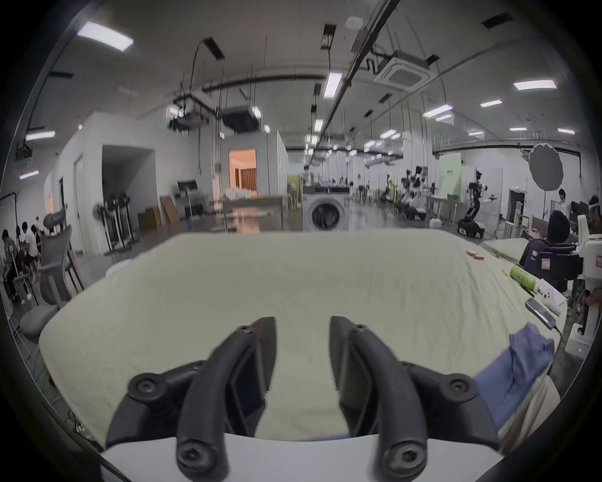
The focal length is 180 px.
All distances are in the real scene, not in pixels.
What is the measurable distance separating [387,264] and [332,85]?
4.696 m

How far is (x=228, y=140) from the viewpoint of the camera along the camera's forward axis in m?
6.030

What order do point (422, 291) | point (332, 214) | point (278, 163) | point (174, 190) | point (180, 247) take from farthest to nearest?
1. point (278, 163)
2. point (174, 190)
3. point (332, 214)
4. point (180, 247)
5. point (422, 291)

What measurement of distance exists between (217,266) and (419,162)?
25.528ft

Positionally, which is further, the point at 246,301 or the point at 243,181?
the point at 243,181

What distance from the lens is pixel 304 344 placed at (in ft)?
1.020

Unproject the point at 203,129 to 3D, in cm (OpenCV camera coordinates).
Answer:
(-371.4, -421.6, 516.4)

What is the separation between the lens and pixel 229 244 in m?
0.883

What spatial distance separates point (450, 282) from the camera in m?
0.458

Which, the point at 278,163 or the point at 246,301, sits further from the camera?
the point at 278,163

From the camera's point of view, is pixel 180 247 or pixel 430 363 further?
pixel 180 247

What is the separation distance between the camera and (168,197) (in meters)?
4.411

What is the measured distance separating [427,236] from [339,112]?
9114mm

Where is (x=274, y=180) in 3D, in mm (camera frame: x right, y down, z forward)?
(-1059, -2384, 6632)

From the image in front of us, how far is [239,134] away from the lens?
5.990 m

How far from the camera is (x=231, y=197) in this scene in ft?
6.680

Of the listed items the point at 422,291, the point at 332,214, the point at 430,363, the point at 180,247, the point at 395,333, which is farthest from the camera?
the point at 332,214

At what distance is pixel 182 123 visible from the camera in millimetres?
4255

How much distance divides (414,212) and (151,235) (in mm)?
6899

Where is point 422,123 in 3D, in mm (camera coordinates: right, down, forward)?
(4922, -4827, 5088)

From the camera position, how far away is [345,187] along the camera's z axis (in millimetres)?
2066

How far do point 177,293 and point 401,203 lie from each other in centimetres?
608.3

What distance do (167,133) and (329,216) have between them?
5835mm
